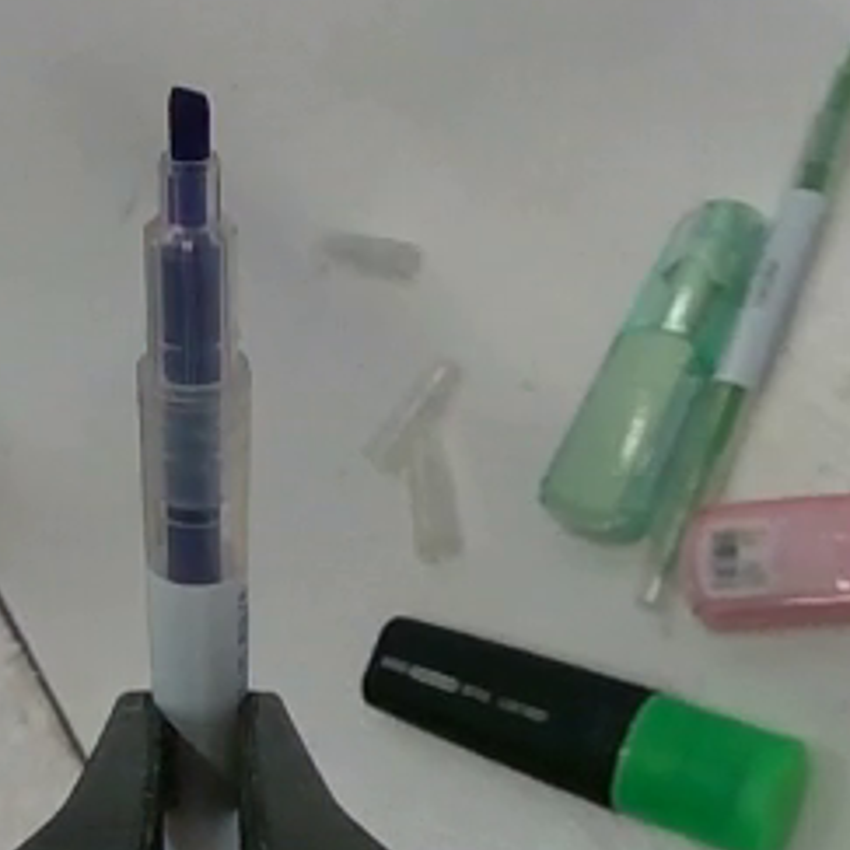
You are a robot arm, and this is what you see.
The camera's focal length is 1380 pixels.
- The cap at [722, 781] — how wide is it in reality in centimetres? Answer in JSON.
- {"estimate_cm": 3}
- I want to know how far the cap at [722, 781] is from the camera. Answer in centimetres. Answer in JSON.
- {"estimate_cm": 27}
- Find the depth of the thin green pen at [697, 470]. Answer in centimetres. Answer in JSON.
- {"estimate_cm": 31}
